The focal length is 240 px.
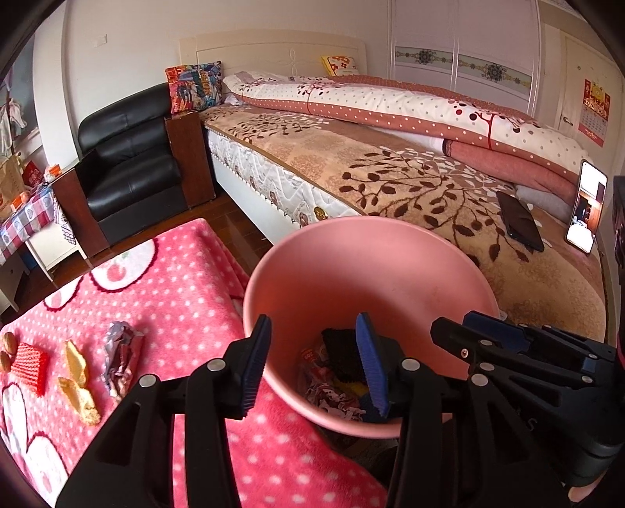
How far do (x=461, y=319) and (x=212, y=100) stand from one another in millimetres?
1797

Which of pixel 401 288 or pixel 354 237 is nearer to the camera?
pixel 354 237

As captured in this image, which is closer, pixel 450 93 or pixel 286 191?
pixel 286 191

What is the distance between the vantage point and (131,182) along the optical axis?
0.944 m

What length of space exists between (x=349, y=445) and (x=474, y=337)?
0.294 m

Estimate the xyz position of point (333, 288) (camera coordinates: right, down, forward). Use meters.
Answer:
(0.026, 0.040, 0.315)

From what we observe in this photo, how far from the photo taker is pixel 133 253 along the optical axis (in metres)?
0.264

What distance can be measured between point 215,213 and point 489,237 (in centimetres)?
126.3

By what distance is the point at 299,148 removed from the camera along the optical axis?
0.531 meters

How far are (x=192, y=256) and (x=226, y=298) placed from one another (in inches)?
3.17

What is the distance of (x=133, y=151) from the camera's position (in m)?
1.119

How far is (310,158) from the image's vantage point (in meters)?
0.492

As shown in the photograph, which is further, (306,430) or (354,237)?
(354,237)

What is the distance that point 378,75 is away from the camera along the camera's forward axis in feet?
6.926

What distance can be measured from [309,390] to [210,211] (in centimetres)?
120.2

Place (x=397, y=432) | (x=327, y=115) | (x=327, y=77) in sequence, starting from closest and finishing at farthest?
(x=397, y=432) → (x=327, y=115) → (x=327, y=77)

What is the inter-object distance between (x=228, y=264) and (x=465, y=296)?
295 millimetres

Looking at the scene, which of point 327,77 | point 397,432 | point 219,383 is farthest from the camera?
point 327,77

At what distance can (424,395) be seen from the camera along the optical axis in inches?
2.36

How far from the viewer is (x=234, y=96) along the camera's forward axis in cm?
127.6

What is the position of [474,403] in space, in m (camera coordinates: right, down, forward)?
(0.051, 0.046, 0.053)

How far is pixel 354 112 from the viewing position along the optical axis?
606mm

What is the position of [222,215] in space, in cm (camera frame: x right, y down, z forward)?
(-48.9, -22.5, 121.8)
